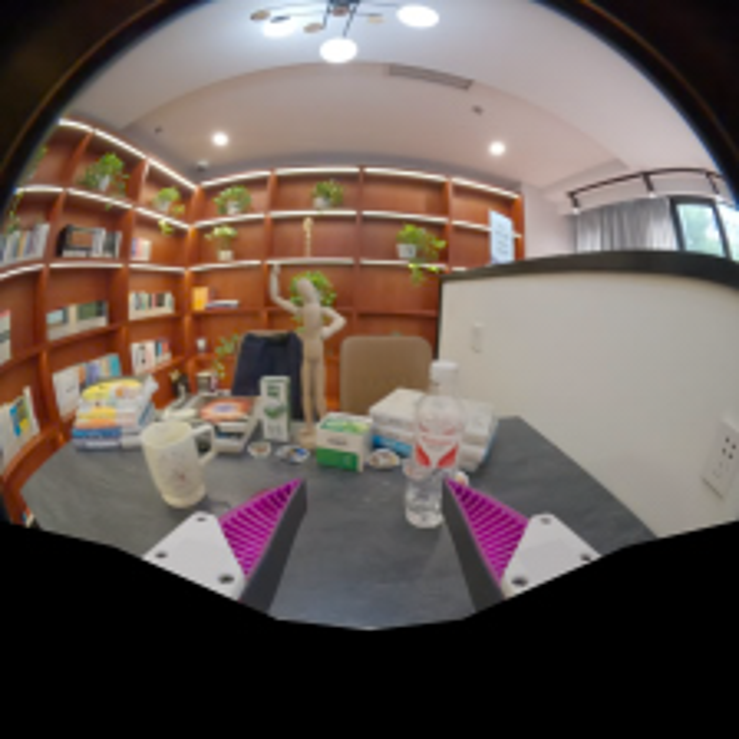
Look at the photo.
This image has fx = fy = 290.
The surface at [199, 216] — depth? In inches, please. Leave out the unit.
84.5
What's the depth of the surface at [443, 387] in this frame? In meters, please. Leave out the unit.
0.304
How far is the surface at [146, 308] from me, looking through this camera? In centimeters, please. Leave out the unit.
174.1
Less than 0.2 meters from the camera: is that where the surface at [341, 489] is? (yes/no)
no
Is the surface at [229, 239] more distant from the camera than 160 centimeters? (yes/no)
yes
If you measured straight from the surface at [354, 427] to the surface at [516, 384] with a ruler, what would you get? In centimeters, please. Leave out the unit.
52.8
